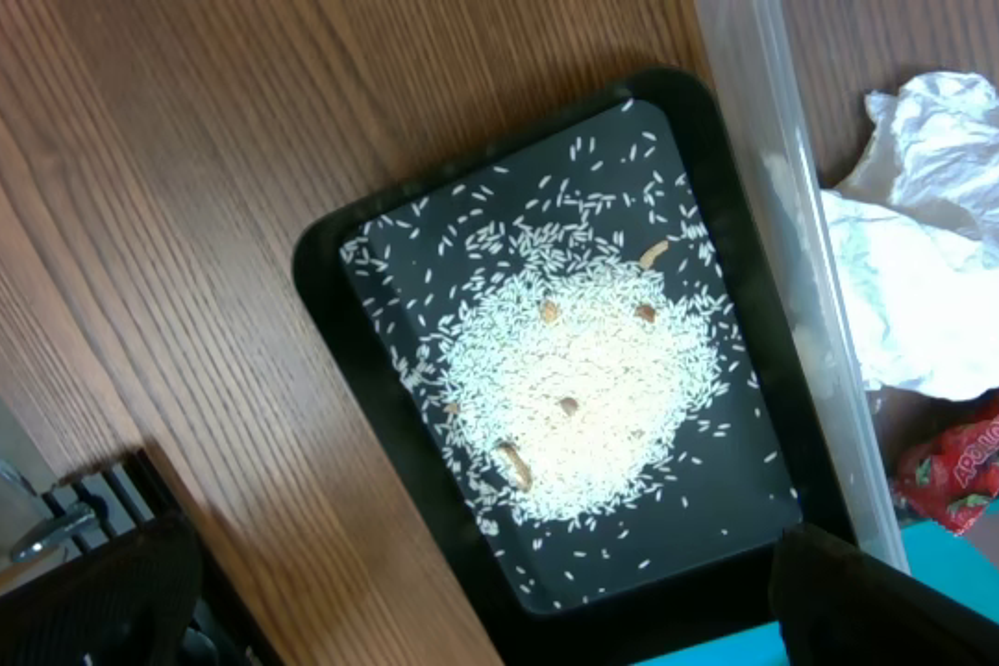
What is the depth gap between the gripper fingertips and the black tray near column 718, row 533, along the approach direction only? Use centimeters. about 18.0 centimeters
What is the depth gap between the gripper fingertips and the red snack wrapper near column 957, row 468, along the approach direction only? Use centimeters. about 14.6 centimeters
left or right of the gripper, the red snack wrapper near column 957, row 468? right
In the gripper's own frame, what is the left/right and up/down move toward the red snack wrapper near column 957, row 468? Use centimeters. right: 21.4 centimeters, then down: 10.2 centimeters
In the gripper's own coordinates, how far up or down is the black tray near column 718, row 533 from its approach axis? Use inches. down: 6.8 inches
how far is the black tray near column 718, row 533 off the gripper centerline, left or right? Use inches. right: 5.0 inches
